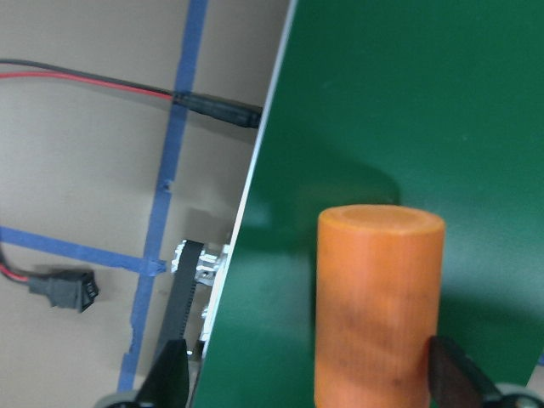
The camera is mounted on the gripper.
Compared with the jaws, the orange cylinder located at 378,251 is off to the right.
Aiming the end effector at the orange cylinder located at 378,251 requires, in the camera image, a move up.
